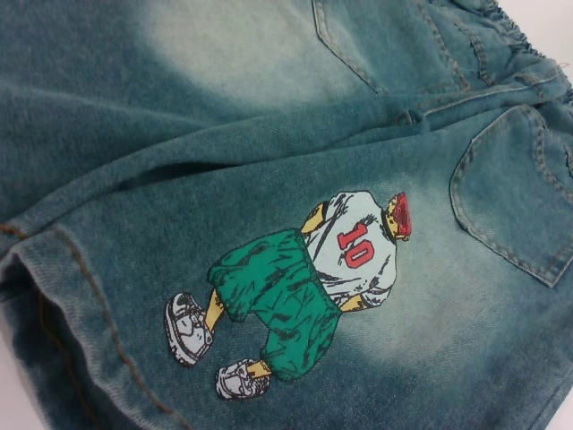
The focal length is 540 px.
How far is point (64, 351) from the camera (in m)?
0.181
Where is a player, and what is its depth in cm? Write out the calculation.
Location: (300, 296)
Edges: (267, 235), (327, 347)
Size in the image = √((327 - 267)² + (347 - 235)²) = 127 px
Real size ≈ 5.6 cm
Depth = focal length × real size / size in the image = 540 × 5.6 / 127 = 23.8 cm
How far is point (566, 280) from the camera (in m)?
0.364
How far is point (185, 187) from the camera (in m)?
0.216
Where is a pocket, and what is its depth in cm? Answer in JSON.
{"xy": [515, 202], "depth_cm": 38.4}
